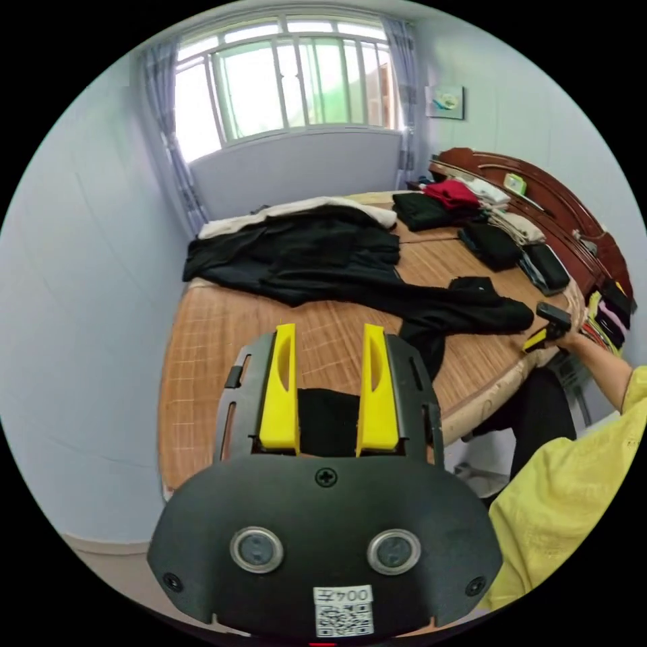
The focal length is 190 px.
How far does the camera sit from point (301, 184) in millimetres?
2070

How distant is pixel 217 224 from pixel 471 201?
183.1 centimetres

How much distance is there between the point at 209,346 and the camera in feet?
2.112

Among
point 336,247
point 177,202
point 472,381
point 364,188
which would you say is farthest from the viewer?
point 364,188

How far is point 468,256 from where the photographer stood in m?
0.910

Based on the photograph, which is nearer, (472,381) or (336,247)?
(472,381)

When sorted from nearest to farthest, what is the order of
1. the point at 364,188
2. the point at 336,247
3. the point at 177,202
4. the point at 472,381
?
1. the point at 472,381
2. the point at 336,247
3. the point at 177,202
4. the point at 364,188

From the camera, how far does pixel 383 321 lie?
660mm

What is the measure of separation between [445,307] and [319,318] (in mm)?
485

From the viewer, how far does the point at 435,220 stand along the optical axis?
1.073 m

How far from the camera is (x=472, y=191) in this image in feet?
3.299

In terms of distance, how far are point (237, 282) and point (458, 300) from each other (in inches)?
37.86

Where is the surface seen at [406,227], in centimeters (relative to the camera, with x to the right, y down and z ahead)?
(55.3, -70.2, 112.3)

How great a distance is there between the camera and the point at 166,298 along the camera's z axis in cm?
153.3

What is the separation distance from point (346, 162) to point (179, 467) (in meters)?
3.201

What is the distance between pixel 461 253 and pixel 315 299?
37.47 inches

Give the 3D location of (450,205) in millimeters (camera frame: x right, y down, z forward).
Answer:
(899, -895, 1010)

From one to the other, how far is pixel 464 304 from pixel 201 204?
2850 mm

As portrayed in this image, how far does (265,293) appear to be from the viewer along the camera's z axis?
2.586 ft

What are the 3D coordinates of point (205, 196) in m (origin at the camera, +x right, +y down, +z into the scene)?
(-1.519, -1.693, 1.763)

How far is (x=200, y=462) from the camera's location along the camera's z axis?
0.389m

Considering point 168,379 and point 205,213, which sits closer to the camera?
point 168,379

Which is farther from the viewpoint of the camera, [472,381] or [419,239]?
[419,239]
